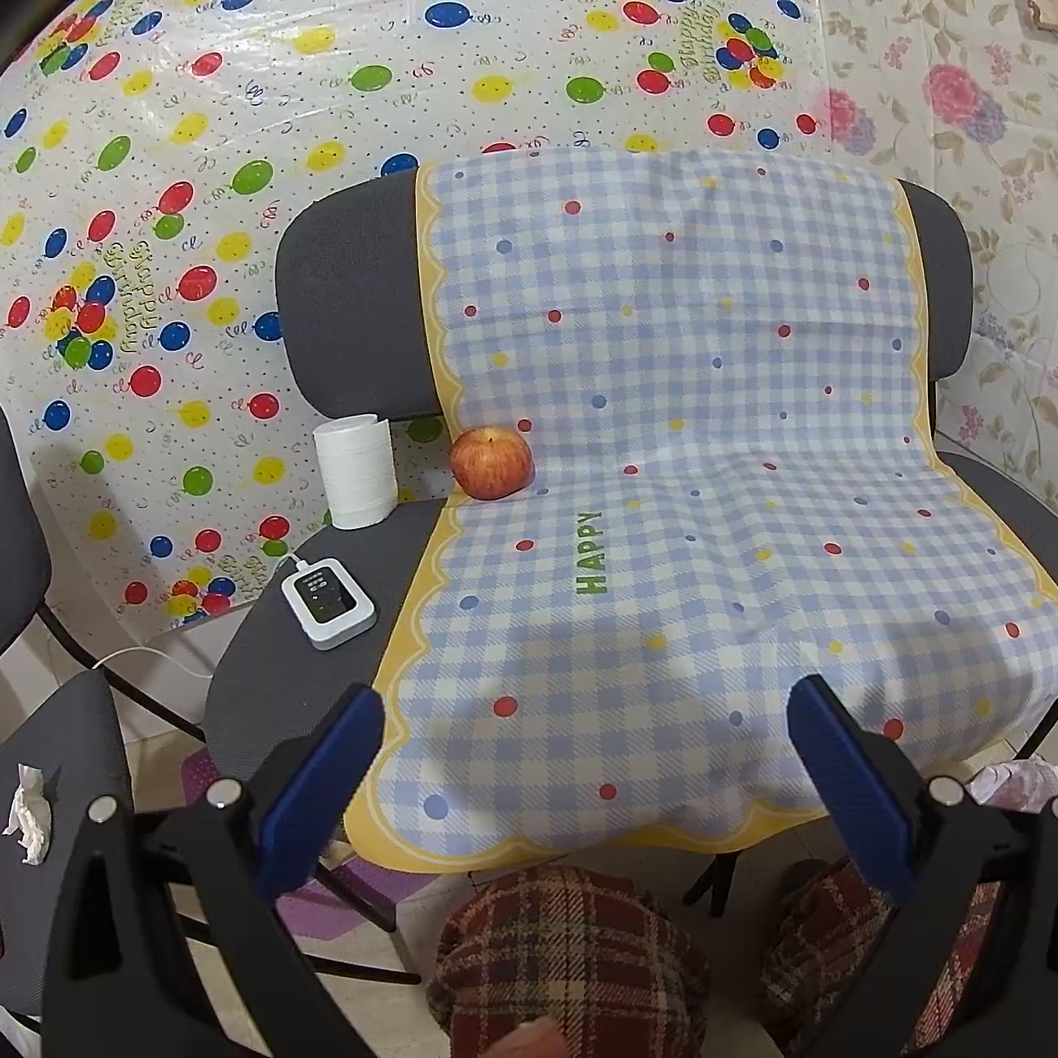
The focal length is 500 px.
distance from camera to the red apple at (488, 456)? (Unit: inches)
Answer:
Around 18.9 inches
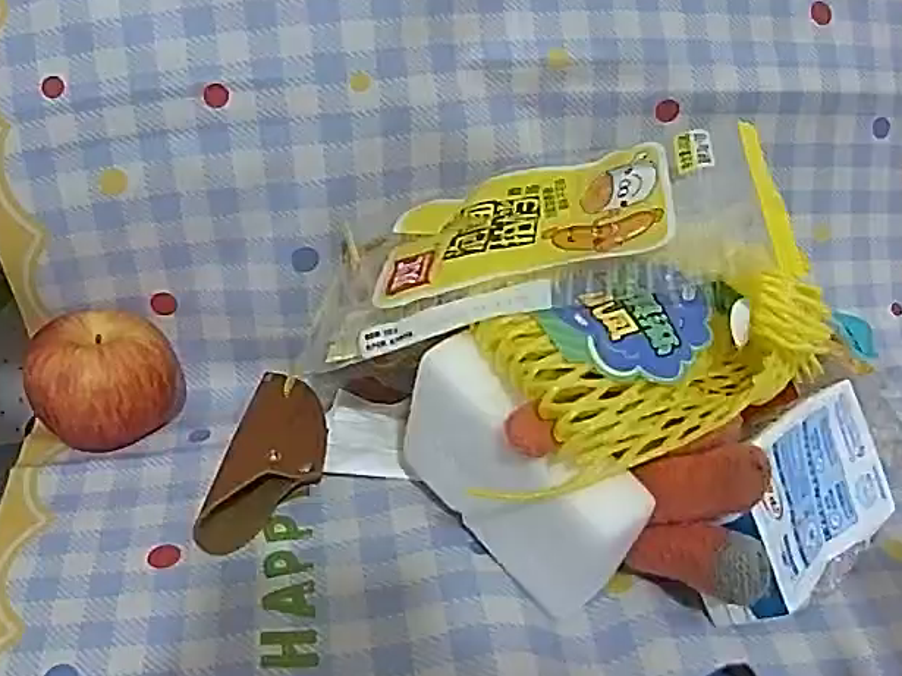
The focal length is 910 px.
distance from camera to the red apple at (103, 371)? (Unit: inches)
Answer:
Around 17.8 inches
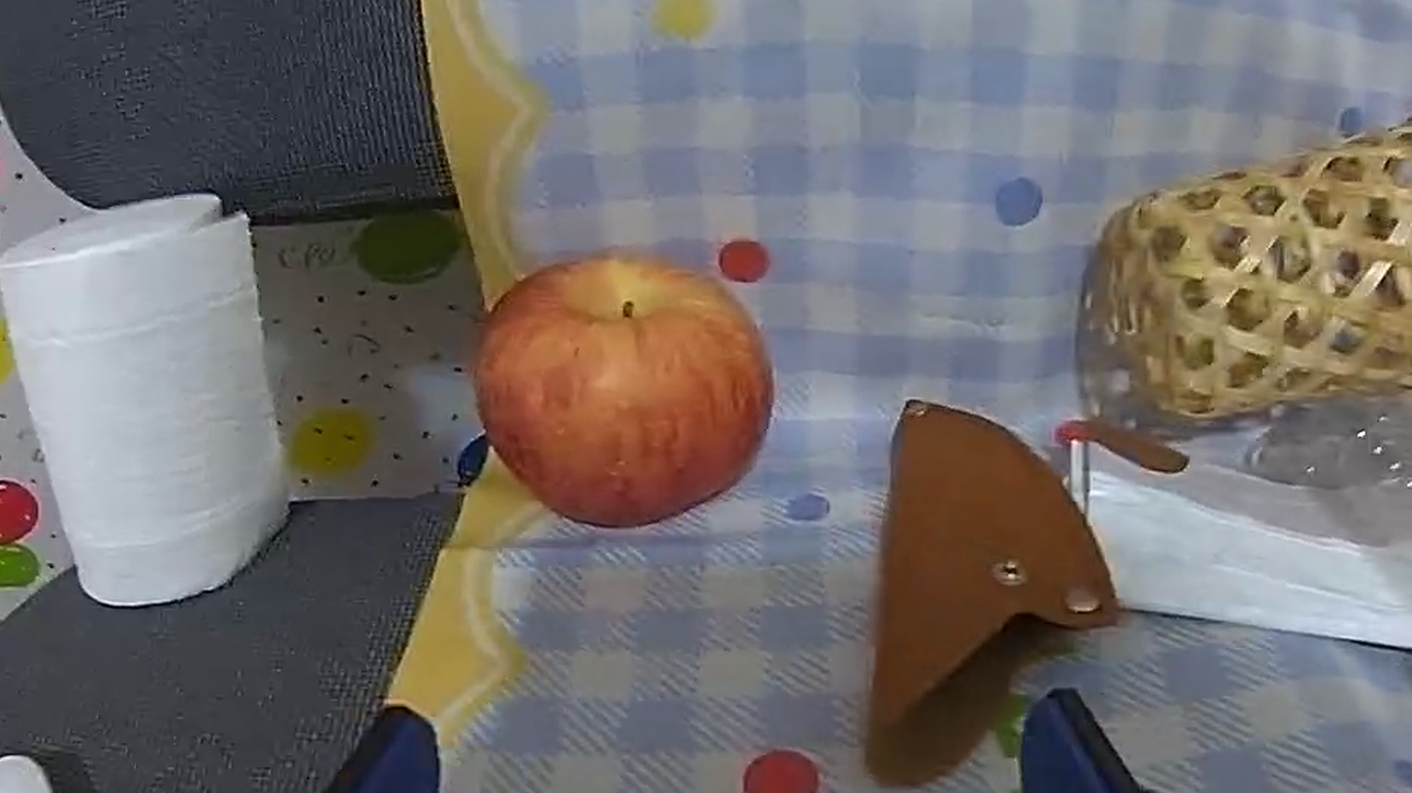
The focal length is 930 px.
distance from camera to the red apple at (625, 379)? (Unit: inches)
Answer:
Around 9.2 inches
